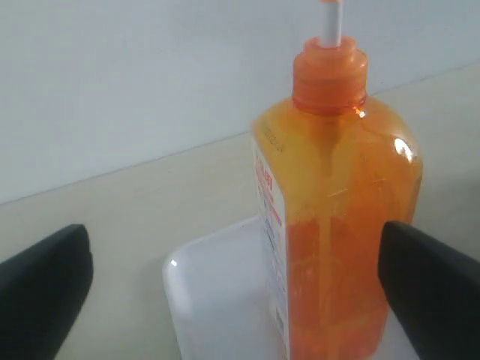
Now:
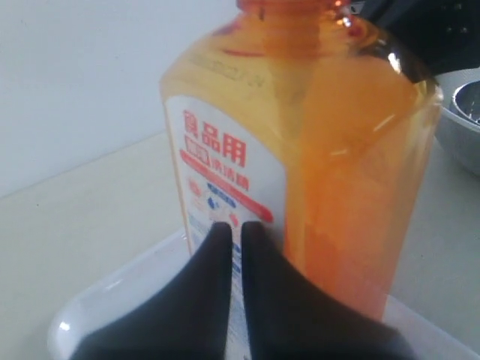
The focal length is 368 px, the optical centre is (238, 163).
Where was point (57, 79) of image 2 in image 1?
[196, 83]
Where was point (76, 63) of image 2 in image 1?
[211, 71]
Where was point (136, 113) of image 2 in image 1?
[251, 111]
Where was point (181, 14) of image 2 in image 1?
[300, 31]
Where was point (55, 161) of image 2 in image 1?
[187, 143]
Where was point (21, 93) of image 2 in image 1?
[170, 92]
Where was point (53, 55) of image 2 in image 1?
[195, 65]
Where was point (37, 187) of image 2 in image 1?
[172, 160]
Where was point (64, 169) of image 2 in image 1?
[192, 149]
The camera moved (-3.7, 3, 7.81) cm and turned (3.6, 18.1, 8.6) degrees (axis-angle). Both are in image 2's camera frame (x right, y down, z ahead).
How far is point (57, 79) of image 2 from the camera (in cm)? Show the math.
Match in image 1: (196, 83)
Lens distortion: small
Corrected for the turn = (196, 83) rotated by (-3.6, -18.1, -8.6) degrees = (60, 117)
Parallax in y = 117 - 79 = 38 px
Pixels from centre = 117 - 163 = -46 px
Depth = (focal length · move down - pixels from centre · move ahead) / parallax = (368 · 3 - (-46) · 7.81) / 38 = (1104 - (-359.26)) / 38 = 1463.26 / 38 = 38.5 cm
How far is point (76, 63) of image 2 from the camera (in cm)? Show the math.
Match in image 1: (211, 71)
Lens distortion: small
Corrected for the turn = (211, 71) rotated by (-3.6, -18.1, -8.6) degrees = (76, 103)
Parallax in y = 103 - 63 = 40 px
Pixels from centre = 103 - 163 = -60 px
Depth = (focal length · move down - pixels from centre · move ahead) / parallax = (368 · 3 - (-60) · 7.81) / 40 = (1104 - (-468.6)) / 40 = 1572.6 / 40 = 39.3 cm
